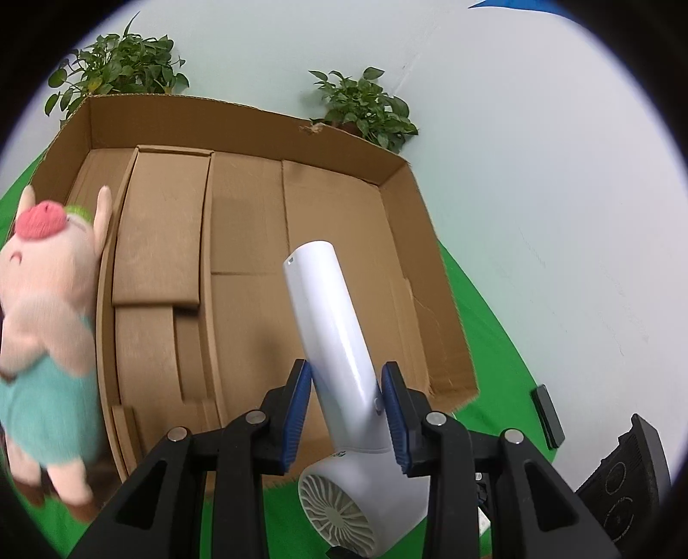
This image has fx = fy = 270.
Question: How far apart, point to point, are the point at x=456, y=88 and the point at x=501, y=252 in cm? Round it. Return JSON.
Answer: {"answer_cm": 56}

Question: how far away is the point at x=355, y=196 from the camera in this shot
Report lengths in cm. Round it. Return JSON.
Answer: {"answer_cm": 36}

Question: Estimate how far from the lens the point at x=342, y=244 is. Report lengths in cm. Round it. Return JSON.
Answer: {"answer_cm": 32}

Question: From the camera, how far is the point at x=192, y=299 in cm? Round it. Return JSON.
Answer: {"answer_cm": 17}

Question: does the point at x=395, y=195 sit closer to the lens than the point at x=456, y=88 does
Return JSON.
Answer: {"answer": true}

Question: What's the camera's distance to the point at x=477, y=237 in cm? Round it. Return JSON.
Answer: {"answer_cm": 65}

Question: Let me know the depth of the point at x=501, y=252. Report lengths in cm. Round it. Return JSON.
Answer: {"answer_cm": 60}

